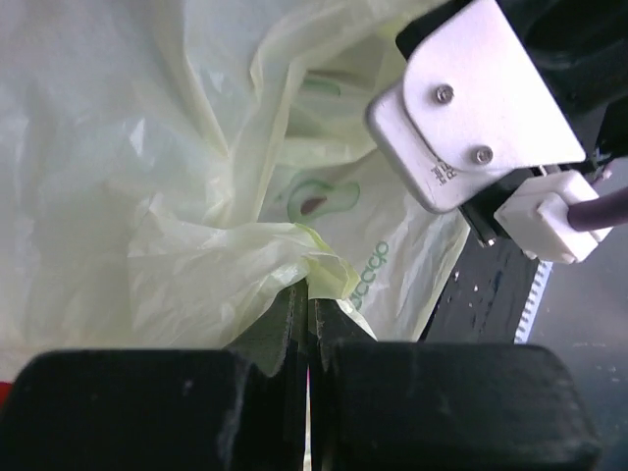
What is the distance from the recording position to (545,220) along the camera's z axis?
0.096 m

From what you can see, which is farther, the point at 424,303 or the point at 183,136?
the point at 424,303

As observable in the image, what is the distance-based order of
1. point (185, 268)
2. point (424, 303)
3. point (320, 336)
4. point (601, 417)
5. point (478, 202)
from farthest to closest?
point (601, 417)
point (424, 303)
point (185, 268)
point (478, 202)
point (320, 336)

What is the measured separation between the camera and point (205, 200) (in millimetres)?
187

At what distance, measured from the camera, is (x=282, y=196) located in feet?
0.810

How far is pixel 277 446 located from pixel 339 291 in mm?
72

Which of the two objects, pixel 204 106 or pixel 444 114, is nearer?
pixel 444 114

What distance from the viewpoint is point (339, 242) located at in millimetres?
251

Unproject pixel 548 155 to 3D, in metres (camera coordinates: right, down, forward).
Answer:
(0.063, -0.022, 0.102)

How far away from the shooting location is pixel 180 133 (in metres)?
0.188

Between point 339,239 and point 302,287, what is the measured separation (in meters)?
0.124

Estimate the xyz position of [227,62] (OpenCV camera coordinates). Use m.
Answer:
(-0.042, -0.084, 0.183)

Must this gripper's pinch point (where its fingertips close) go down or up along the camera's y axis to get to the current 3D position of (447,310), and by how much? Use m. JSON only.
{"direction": "down", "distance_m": 0.053}

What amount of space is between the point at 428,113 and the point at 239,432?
0.302ft

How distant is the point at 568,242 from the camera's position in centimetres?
9.5

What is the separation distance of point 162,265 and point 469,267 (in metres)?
0.310

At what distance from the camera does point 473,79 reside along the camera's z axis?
0.101 meters

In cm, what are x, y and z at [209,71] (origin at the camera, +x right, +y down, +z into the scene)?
(-5.0, -7.9, 18.1)

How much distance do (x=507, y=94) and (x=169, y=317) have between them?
153 mm

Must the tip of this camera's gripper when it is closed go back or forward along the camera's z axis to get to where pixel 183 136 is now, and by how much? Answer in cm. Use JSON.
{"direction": "forward", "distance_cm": 3.9}

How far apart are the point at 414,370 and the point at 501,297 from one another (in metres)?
0.413

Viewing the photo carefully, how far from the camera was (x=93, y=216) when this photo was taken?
0.596 feet

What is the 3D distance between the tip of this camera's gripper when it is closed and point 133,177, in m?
0.101

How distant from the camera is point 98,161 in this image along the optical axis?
181mm

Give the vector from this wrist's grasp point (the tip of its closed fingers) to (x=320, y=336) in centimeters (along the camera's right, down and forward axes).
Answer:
(0.5, 0.4, -6.2)

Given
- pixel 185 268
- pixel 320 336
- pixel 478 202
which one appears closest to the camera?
pixel 320 336

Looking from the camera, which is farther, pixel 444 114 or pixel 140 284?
pixel 140 284
